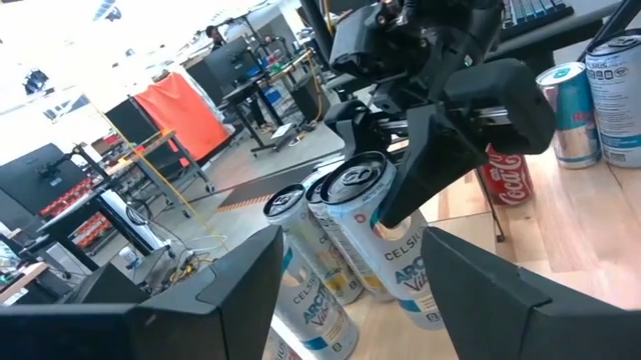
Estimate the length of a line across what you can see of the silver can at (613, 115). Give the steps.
Actual span ≈ 15.6 cm
Endpoints: (613, 35), (613, 164)
Span in the image = 164 − 35 = 129 px
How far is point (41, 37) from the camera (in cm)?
396.6
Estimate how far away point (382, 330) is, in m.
0.347
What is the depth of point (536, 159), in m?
0.502
